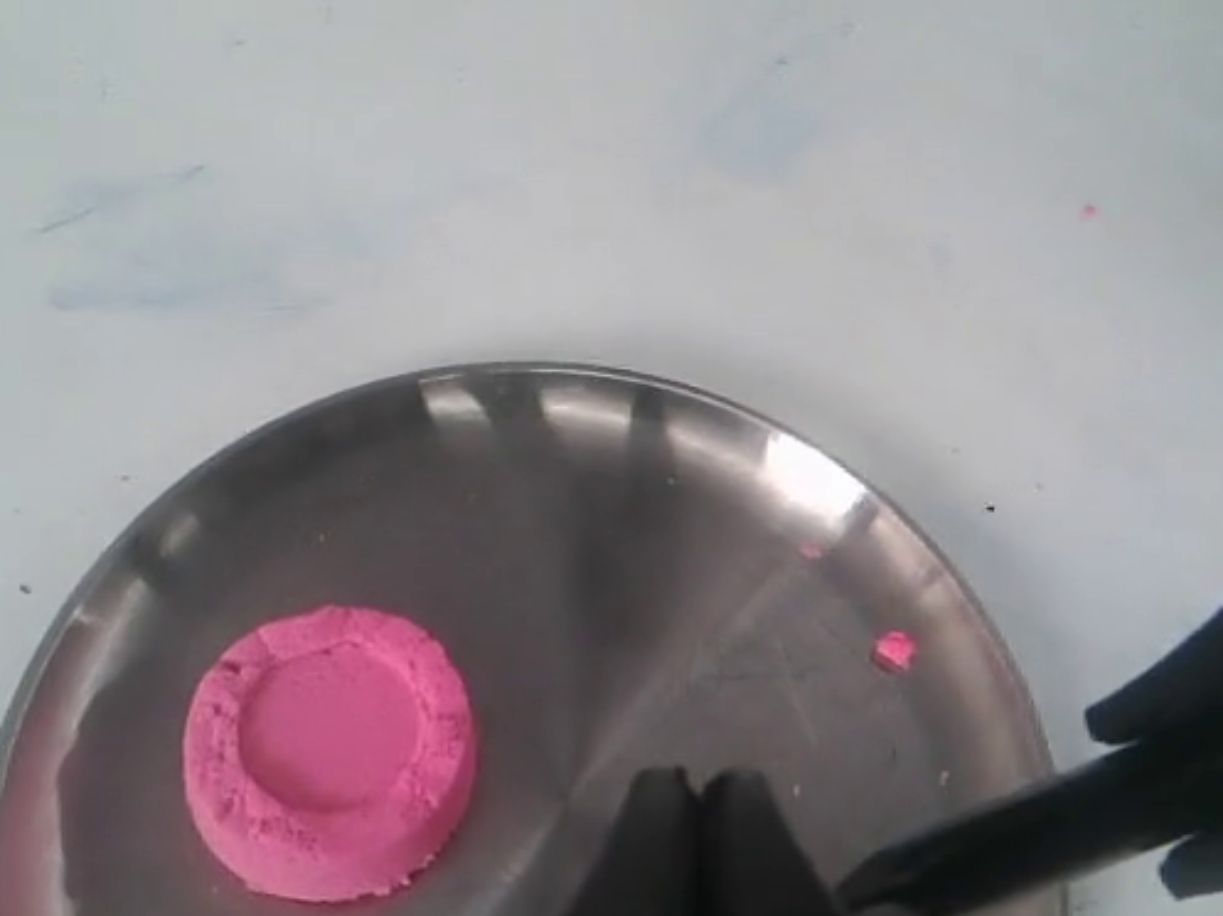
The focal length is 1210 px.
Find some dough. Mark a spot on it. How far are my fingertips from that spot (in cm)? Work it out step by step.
Where the fingertips would meet: pixel (702, 859), depth ~ 12.0 cm
Dough: pixel (328, 752), depth ~ 28.1 cm
Forward = object depth - fingertip depth = 28.1 - 12.0 = 16.1 cm
Right of the fingertips ~ -8.4 cm
Down from the fingertips ~ 1.8 cm
Total distance = sqrt(forward**2 + right**2 + down**2) = sqrt(16.1**2 + (-8.4)**2 + 1.8**2) = 18.2 cm
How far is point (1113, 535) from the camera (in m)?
0.396
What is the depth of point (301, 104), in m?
0.429
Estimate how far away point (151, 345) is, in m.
0.365
